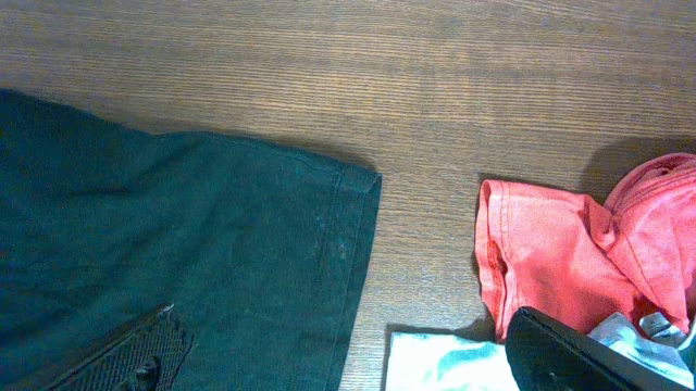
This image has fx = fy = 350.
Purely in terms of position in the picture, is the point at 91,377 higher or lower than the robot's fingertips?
Lower.
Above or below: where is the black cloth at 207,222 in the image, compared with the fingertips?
Above.
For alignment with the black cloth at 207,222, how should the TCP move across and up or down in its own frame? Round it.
10 centimetres to the left, 5 centimetres down.
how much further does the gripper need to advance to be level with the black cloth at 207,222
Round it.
14 centimetres.
